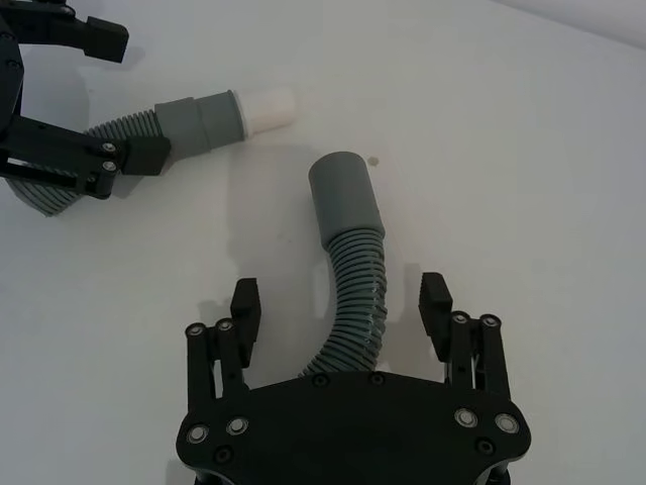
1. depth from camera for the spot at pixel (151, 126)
158 millimeters
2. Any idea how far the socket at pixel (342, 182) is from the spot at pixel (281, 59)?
84 millimeters
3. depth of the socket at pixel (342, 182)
144 millimeters
